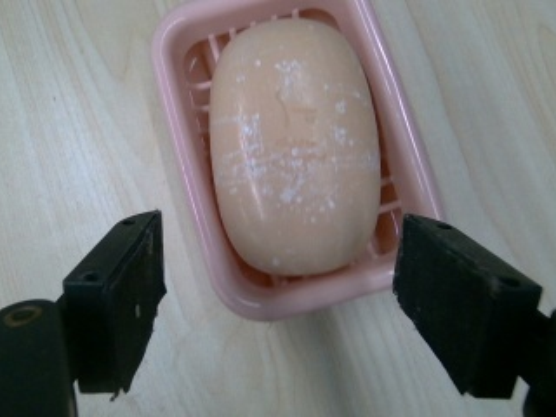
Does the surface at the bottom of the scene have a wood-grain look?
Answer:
Yes, it does.
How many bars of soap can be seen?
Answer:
One bar.
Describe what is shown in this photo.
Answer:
A pale peach bar of soap with white specks sits in a pink slatted dish. The dish rests on a light surface with a wood-grain pattern. Black gripper jaws reach in from the lower left and lower right.
What's the camera depth reading for the pale peach soap bar at (296,148)? Use a full sentence.
Answer:
From the viewpoint of this photo, the pale peach soap bar at (296,148) is 0.124 meters away.
